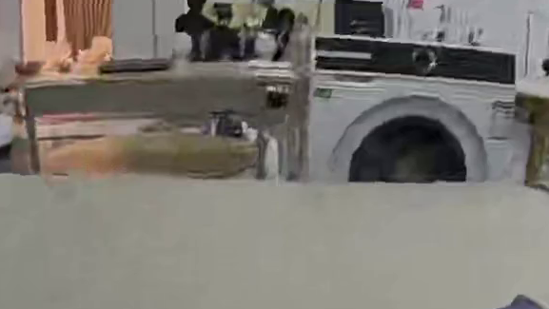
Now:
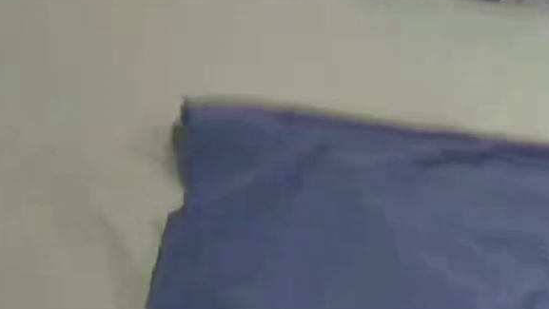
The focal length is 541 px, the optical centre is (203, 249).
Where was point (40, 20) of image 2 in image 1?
out of view
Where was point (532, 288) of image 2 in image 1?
out of view
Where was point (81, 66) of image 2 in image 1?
out of view
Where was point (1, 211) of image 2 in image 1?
out of view
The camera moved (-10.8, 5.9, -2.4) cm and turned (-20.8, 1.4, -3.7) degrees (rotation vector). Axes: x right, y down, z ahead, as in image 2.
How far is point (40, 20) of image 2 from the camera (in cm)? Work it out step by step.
Same point in image 1: out of view, so can't triangulate
Estimated depth ≈ 59.9 cm
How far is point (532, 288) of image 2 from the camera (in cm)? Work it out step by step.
Same point in image 1: out of view, so can't triangulate
Estimated depth ≈ 32.2 cm
